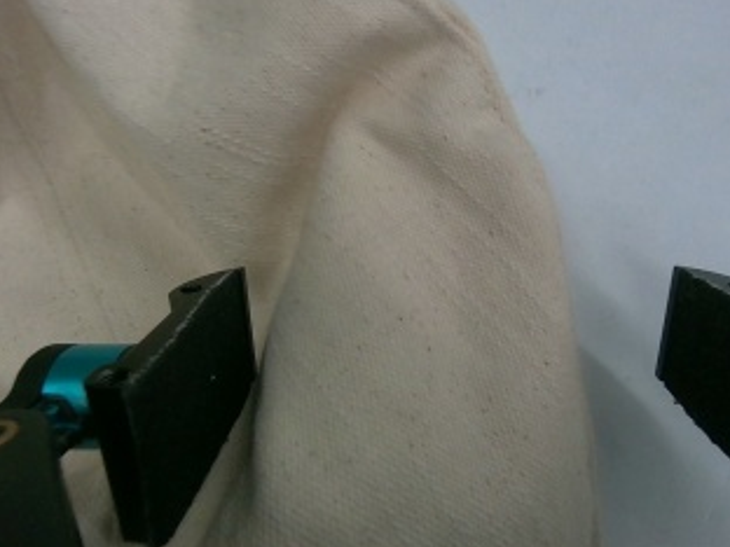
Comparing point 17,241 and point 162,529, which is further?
point 17,241

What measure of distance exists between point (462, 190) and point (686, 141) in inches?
3.09

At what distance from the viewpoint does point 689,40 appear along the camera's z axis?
0.132 metres

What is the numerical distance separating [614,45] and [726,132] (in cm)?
3.8

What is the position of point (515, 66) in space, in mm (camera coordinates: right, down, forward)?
(41, -56, 136)

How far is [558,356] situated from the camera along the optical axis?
2.91 inches

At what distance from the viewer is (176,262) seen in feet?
0.335

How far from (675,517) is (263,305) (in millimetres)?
89

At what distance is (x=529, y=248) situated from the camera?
7.8 cm

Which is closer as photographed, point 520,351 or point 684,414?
point 520,351

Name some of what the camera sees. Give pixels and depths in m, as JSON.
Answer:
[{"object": "cloth", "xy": [375, 286], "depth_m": 0.076}]

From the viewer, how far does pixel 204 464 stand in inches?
3.17

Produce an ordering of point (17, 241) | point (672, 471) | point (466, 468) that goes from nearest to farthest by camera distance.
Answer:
point (466, 468) < point (672, 471) < point (17, 241)

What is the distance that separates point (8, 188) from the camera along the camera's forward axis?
13.4 centimetres

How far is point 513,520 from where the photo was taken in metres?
0.065

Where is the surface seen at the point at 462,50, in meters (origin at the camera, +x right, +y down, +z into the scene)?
(0.017, -0.039, 0.088)

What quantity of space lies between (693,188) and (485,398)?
87 mm

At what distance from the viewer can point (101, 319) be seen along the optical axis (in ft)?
0.333
